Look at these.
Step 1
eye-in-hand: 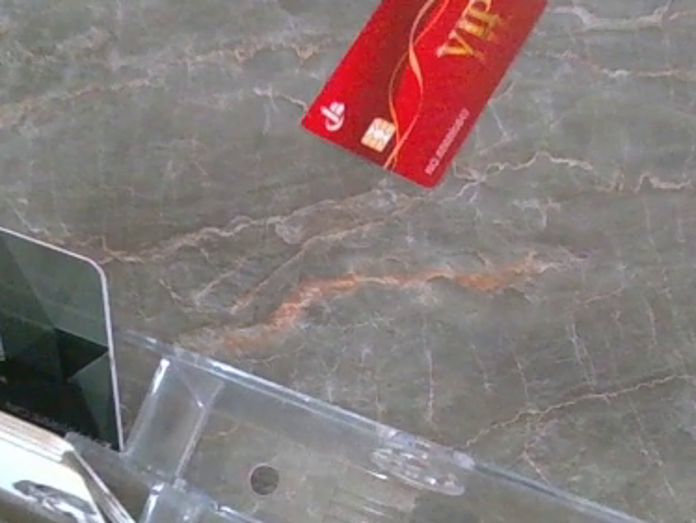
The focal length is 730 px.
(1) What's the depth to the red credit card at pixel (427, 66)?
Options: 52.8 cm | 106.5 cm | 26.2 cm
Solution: 26.2 cm
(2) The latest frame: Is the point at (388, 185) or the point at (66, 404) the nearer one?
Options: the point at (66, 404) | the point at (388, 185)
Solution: the point at (66, 404)
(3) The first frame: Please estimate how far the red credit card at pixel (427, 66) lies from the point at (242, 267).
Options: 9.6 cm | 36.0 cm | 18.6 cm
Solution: 9.6 cm
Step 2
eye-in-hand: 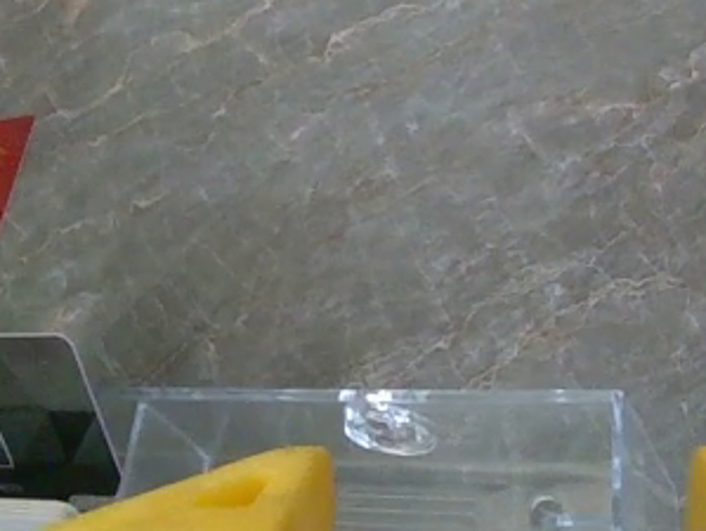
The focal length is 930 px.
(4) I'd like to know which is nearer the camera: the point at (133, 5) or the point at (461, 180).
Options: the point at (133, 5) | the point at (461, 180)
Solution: the point at (461, 180)
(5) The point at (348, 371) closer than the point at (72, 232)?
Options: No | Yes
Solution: Yes
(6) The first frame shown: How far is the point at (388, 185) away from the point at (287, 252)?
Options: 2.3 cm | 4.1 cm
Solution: 4.1 cm
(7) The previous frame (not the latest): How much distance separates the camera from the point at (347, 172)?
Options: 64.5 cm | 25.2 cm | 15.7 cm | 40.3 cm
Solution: 25.2 cm
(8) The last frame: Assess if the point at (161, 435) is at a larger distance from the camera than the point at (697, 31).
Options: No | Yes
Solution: No
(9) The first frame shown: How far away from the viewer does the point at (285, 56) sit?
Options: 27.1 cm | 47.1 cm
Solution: 27.1 cm
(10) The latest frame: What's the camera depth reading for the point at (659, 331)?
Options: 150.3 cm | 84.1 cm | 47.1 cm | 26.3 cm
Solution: 26.3 cm
